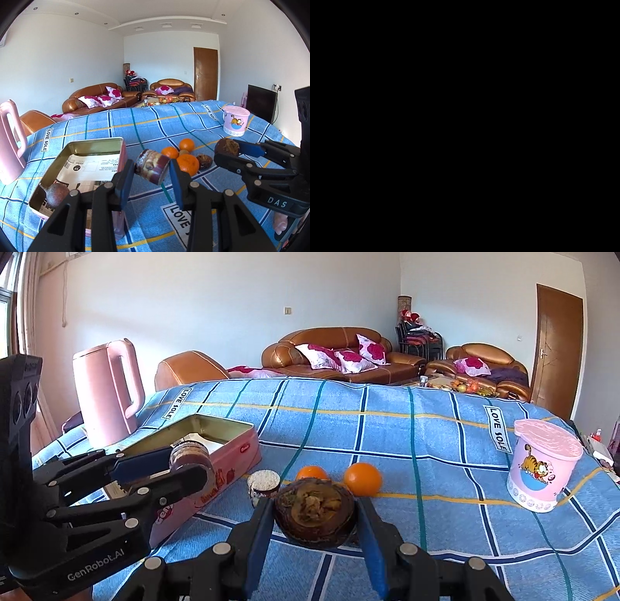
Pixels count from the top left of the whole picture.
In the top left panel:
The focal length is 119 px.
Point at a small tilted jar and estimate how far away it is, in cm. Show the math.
Pixel: (152, 167)
Edge pixels: (137, 158), (166, 173)
Span in pixels = sqrt((166 - 137)**2 + (173 - 158)**2) = 33 px
Physical span ~ 3.2 cm
Distance from the camera = focal length * physical span / span in pixels = 119 * 3.2 / 33 = 11.5 cm
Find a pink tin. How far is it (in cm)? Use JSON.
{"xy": [81, 155], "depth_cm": 26.5}
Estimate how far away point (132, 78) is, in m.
3.648
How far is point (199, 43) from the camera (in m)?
2.995
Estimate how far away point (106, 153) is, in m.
0.271
